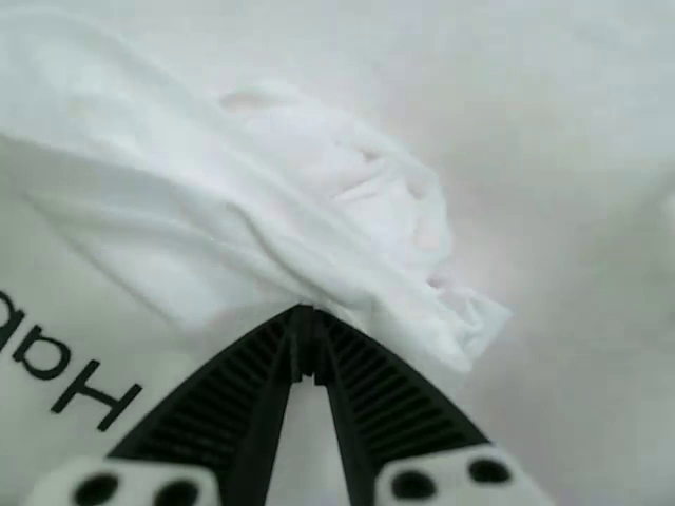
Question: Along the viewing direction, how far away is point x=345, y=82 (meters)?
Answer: 0.141 meters

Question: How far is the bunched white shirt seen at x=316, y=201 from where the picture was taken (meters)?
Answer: 0.147 meters

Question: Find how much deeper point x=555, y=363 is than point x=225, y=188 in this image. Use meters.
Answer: 0.022 meters

